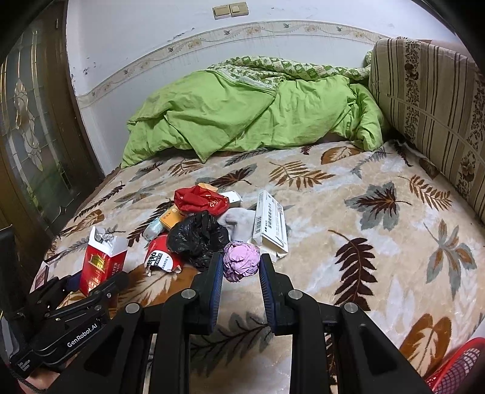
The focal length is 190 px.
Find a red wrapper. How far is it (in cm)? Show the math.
Location: (196, 198)
Endpoints: (174, 197), (229, 203)
Span in pixels = sqrt((229 - 174)^2 + (203 - 197)^2) = 55 px
Physical span: about 8.4 cm
Depth = focal length * physical span / span in pixels = 190 * 8.4 / 55 = 29.0 cm
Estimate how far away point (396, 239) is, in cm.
20.7
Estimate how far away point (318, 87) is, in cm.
51.6
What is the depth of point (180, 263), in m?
0.25
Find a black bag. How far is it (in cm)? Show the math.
Location: (196, 237)
Endpoints: (182, 257), (214, 217)
Span in pixels = sqrt((214 - 182)^2 + (257 - 217)^2) = 51 px
Physical span: about 7.0 cm
Depth = focal length * physical span / span in pixels = 190 * 7.0 / 51 = 26.1 cm
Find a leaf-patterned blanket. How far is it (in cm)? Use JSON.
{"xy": [381, 234], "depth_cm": 22.5}
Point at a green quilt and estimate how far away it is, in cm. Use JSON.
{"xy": [248, 103], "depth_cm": 55.7}
